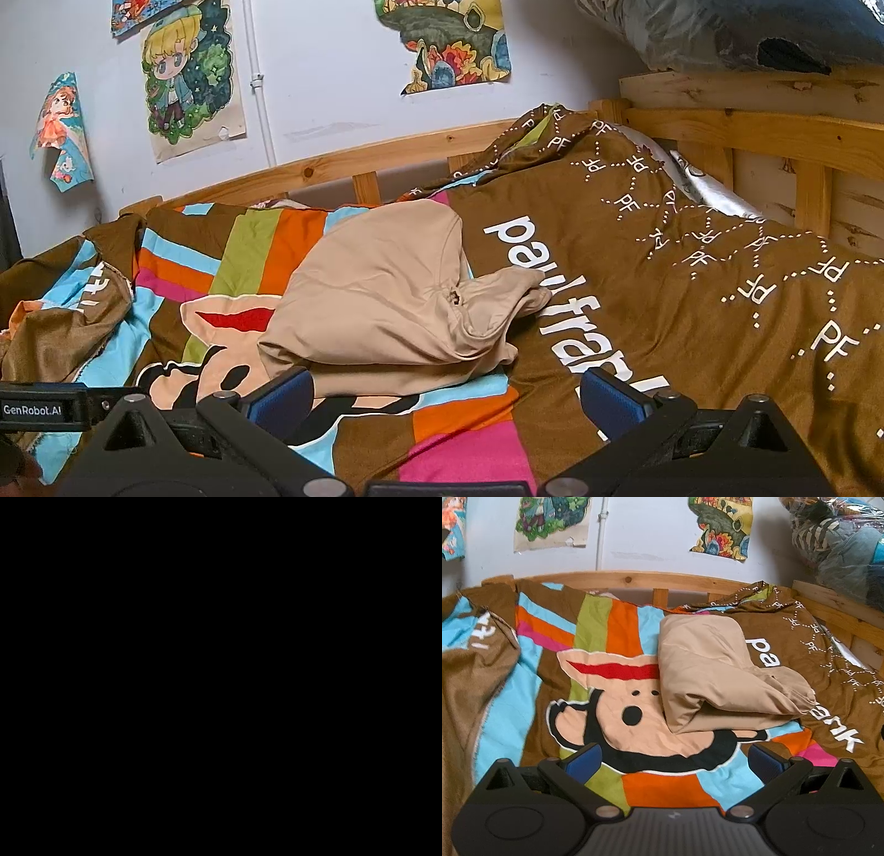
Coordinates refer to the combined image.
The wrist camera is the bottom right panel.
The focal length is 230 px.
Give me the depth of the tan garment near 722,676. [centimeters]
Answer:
~33.0 centimeters
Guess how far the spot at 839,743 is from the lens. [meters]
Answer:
~0.300 meters
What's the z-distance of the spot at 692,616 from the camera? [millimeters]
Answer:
~500 millimeters
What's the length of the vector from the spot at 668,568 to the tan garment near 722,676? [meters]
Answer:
~0.555 meters
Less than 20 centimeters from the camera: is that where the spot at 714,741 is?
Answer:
nope
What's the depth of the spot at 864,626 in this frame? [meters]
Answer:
~0.486 meters
